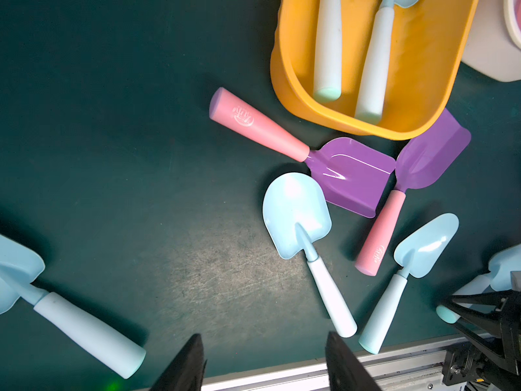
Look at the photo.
Operator: The yellow box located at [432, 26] vs the light blue shovel located at [295, 213], closer to tool tip?
Robot: the light blue shovel
Operator: What's the horizontal offset of the embossed logo located at [243, 117] from the tool tip in this view?
Robot: left: 0.019 m
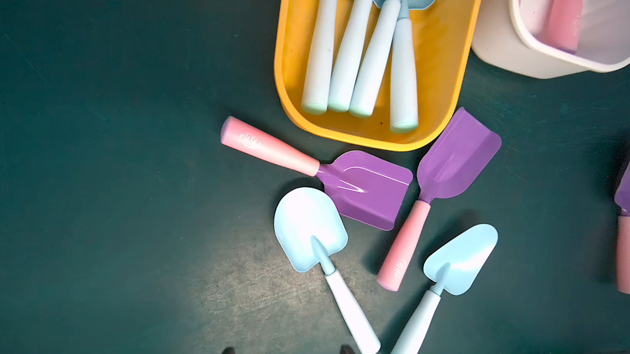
Operator: What's the horizontal offset of the yellow box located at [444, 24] from the tool tip in this view?
Robot: right: 0.148 m
